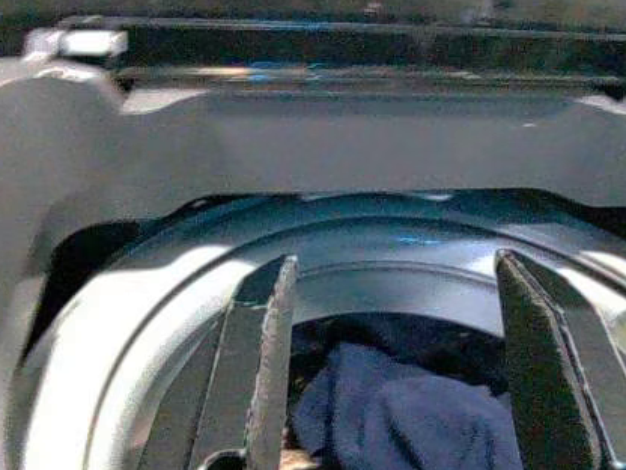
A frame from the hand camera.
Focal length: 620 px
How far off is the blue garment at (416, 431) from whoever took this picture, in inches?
The depth is 16.9 inches.

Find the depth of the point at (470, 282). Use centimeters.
It's 47.3 centimeters away.

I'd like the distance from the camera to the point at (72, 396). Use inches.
I'd estimate 13.1 inches.

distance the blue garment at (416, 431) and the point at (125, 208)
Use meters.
Estimated: 0.245 meters.

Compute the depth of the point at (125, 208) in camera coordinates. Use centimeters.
Roughly 35.2 centimeters from the viewpoint.

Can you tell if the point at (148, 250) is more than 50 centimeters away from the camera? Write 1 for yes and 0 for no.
0

